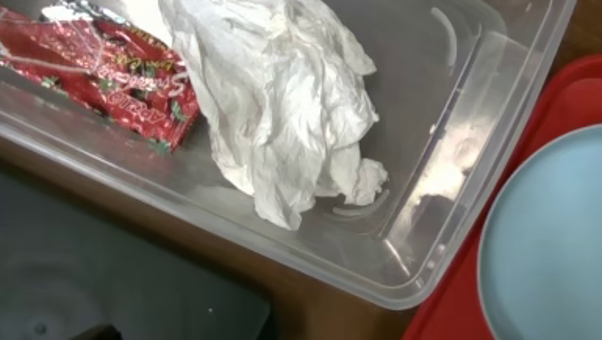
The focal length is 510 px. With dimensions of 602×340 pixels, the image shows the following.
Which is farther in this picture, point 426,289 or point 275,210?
point 275,210

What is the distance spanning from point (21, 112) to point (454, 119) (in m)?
0.240

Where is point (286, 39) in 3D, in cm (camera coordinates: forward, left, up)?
(28.4, 0.7, 7.1)

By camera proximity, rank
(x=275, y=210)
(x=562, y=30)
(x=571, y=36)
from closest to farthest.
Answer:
(x=562, y=30) → (x=275, y=210) → (x=571, y=36)

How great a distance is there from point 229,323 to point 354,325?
0.082 metres

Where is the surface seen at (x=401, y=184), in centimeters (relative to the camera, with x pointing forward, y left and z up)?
(32.5, -6.5, -0.9)

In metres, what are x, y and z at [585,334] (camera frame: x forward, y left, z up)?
(0.329, -0.199, -0.116)

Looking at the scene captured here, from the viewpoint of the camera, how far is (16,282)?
0.341 meters

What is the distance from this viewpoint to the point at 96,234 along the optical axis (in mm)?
338

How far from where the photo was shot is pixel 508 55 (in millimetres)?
287

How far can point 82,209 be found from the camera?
336 mm

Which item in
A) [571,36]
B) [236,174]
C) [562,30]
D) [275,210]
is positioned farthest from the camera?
[571,36]

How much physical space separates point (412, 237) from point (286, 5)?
15.6 cm

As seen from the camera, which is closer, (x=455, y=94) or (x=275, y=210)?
(x=275, y=210)

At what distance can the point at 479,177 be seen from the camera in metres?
0.229

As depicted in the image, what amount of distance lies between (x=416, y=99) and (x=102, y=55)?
0.627ft

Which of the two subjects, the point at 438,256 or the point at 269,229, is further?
the point at 269,229

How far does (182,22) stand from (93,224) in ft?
0.451

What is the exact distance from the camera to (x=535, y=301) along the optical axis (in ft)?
1.080

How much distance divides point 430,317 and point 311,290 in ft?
0.271

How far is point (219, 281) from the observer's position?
0.337 metres

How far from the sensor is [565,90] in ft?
1.051

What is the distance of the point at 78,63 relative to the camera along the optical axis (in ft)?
1.037
